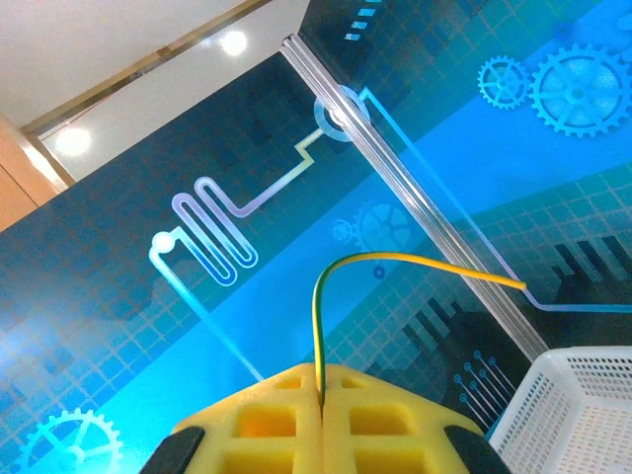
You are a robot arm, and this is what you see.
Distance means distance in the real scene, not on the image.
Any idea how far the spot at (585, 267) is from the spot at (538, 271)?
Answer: 9.7 cm.
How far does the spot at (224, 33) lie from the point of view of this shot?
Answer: 264.9 cm.
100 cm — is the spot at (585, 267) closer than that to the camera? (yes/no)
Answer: Yes.
